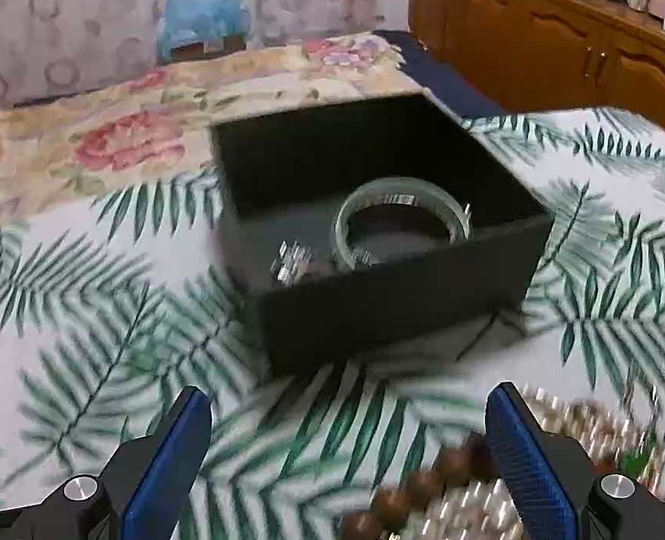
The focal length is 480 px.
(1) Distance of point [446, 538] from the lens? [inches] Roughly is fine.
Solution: About 5 inches.
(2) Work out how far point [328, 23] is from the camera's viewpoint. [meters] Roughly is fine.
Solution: About 1.92 meters.
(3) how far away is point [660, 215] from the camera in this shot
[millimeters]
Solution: About 277 millimeters.
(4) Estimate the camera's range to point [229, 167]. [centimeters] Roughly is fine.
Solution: About 25 centimeters.
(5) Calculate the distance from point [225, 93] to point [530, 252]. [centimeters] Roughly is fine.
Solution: About 107 centimeters.
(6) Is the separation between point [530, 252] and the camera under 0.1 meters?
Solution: No.
